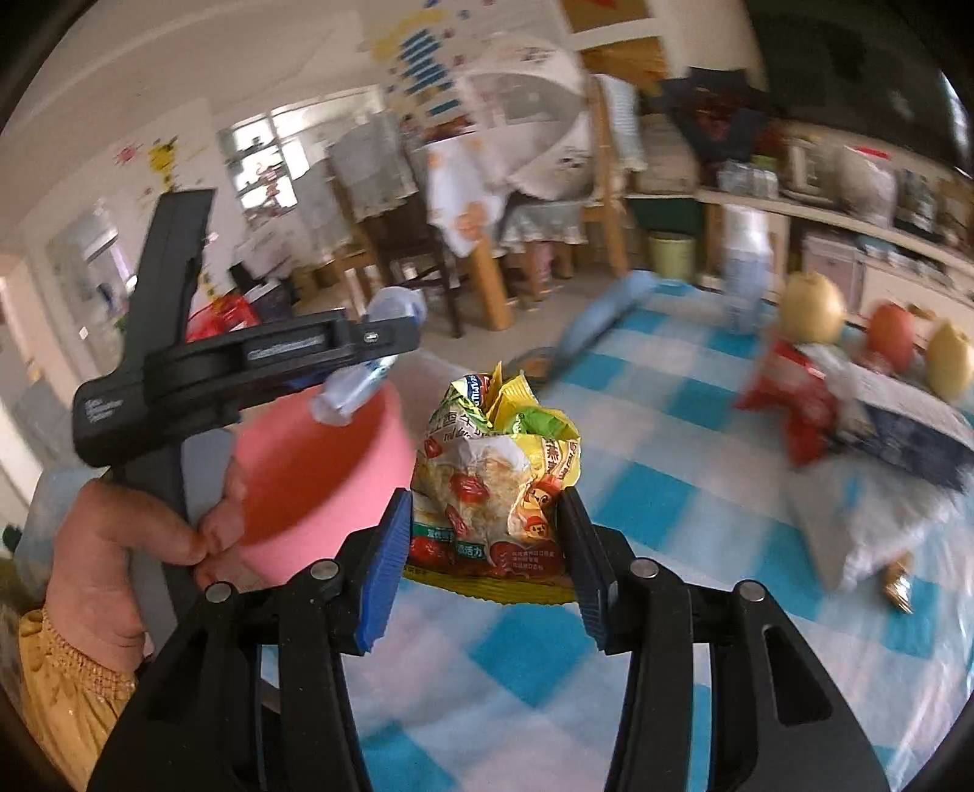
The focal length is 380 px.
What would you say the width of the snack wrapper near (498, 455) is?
Around 1.9 in
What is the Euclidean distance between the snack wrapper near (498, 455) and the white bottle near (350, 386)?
Around 4.5 in
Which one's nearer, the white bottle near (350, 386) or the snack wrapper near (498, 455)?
The snack wrapper
